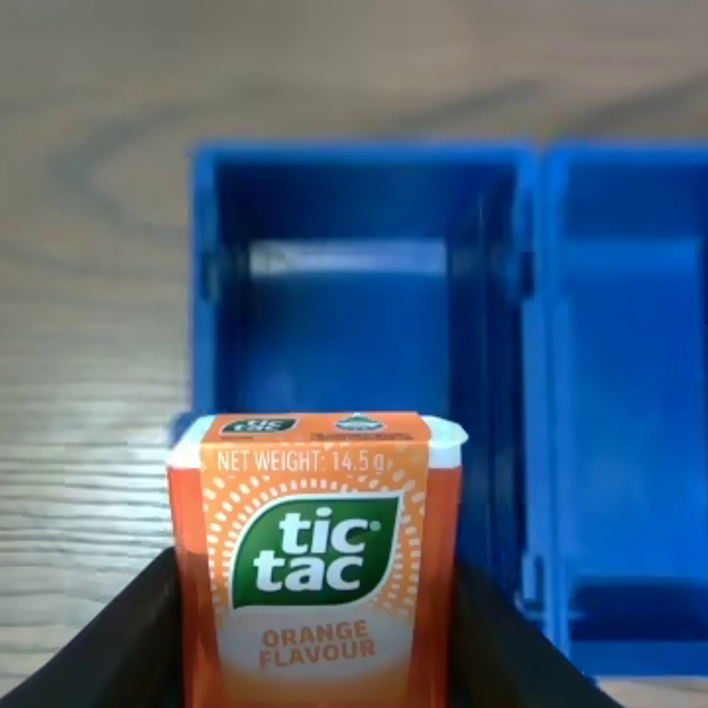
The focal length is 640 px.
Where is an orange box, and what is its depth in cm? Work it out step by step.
Position in the image: (313, 494)
Opposite edges: (177, 560), (453, 560)
Span in the image = 453 - 177 = 276 px
Physical span ≈ 3.4 cm
Distance = focal length · physical span / span in the image = 640 · 3.4 / 276 = 7.9 cm
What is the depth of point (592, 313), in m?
0.254
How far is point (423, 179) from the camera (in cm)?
19.2
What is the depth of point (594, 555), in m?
0.247
